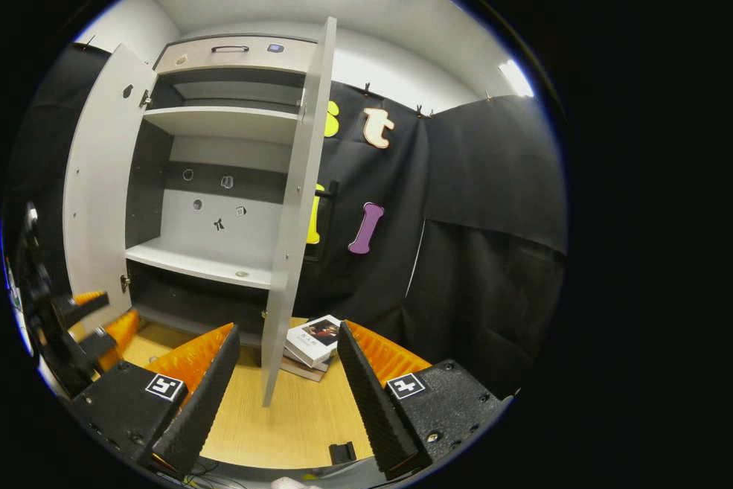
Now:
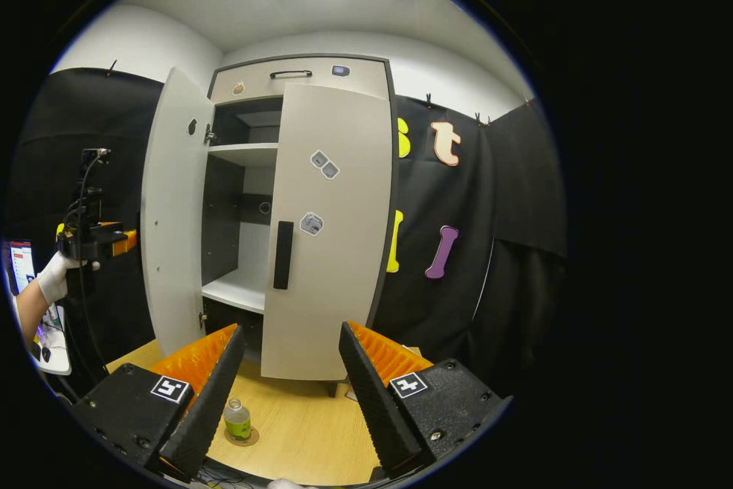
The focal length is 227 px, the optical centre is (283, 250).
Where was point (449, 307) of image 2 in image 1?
[377, 282]
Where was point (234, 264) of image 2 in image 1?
[157, 231]
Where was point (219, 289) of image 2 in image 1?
[139, 254]
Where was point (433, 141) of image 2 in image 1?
[363, 124]
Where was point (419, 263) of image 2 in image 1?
[341, 237]
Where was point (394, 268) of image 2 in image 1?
[314, 239]
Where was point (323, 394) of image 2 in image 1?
[253, 366]
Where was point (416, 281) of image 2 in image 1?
[340, 255]
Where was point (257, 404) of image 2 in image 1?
hidden
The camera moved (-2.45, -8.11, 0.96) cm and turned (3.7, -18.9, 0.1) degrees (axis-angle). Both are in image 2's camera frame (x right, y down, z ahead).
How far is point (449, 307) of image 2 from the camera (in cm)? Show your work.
In image 1: (377, 282)
Lens distortion: too large to triangulate
Depth by eye ≈ 90.2 cm
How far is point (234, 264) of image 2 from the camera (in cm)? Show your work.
In image 1: (157, 231)
Lens distortion: too large to triangulate
Depth by eye ≈ 84.4 cm
